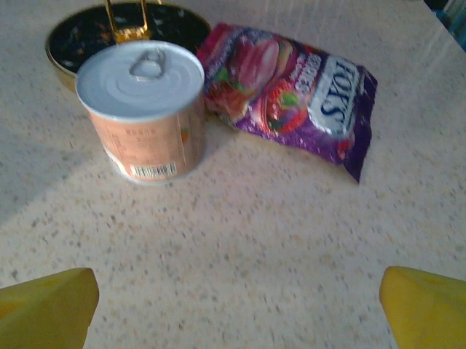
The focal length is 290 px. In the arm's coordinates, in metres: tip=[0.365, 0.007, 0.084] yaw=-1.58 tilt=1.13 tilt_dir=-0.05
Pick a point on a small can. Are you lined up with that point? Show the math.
Small can: at (143, 109)
Spot straight below the gripper: (228, 327)
Gap right in the image ≈ -0.050 m
Gap up in the image ≈ 0.095 m
Image right, in the arm's axes = (cos(yaw), sin(yaw)) = (cos(-1.58), sin(-1.58)) = (-0.009, -1.000)
Image up, in the arm's axes = (-sin(yaw), cos(yaw)) = (1.000, -0.009)
Move = gap right · image right + gap up · image up = -0.050 · (-0.009, -1.000) + 0.095 · (1.000, -0.009) = (0.095, 0.049) m
New position = tip + move = (0.365, 0.007) + (0.095, 0.049) = (0.460, 0.056) m
Distance to move = √(0.095² + 0.049²) = 0.107 m
Lined up (within 0.02 m)? 0.107 ≥ 0.02, so no
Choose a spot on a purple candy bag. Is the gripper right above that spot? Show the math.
Purple candy bag: at (290, 91)
Spot straight below the gripper: (228, 327)
Gap right in the image ≈ 0.045 m
Gap up in the image ≈ 0.152 m
Image right, in the arm's axes = (cos(yaw), sin(yaw)) = (cos(-1.58), sin(-1.58)) = (-0.009, -1.000)
Image up, in the arm's axes = (-sin(yaw), cos(yaw)) = (1.000, -0.009)
Move = gap right · image right + gap up · image up = 0.045 · (-0.009, -1.000) + 0.152 · (1.000, -0.009) = (0.152, -0.046) m
New position = tip + move = (0.365, 0.007) + (0.152, -0.046) = (0.517, -0.039) m
Distance to move = √(0.152² + (-0.046)²) = 0.159 m
Lined up (within 0.02 m)? 0.159 ≥ 0.02, so no
